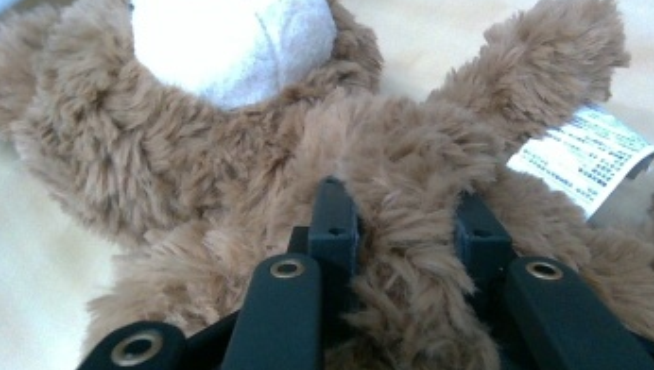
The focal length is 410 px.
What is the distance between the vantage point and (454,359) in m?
0.072

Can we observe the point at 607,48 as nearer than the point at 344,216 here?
No

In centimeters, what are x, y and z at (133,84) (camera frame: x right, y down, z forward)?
(-7.3, -3.9, 16.1)

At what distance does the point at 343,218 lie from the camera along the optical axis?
3.33 inches

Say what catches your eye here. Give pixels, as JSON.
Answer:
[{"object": "white label", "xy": [583, 159]}]

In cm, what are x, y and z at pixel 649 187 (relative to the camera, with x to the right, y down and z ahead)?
(15.3, 0.1, 18.5)

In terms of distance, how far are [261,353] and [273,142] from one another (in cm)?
10.8

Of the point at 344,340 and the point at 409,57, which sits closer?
the point at 344,340

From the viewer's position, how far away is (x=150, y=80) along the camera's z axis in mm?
161

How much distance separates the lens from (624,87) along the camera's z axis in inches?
8.53

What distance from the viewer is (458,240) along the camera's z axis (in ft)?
0.264

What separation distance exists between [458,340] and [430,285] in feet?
0.035

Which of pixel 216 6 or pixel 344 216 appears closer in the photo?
pixel 344 216

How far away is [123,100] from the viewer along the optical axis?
15.9cm

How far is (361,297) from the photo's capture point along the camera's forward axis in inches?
3.09

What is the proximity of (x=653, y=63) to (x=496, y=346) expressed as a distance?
235 mm

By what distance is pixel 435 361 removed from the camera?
72 millimetres

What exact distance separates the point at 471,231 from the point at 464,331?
0.061 feet
